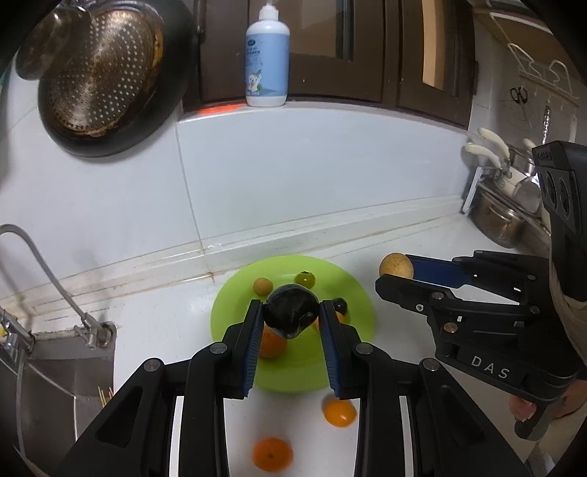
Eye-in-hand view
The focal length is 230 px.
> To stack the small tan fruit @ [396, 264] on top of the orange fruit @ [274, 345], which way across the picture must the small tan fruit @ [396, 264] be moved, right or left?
left
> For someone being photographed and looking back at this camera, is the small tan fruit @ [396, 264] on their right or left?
left
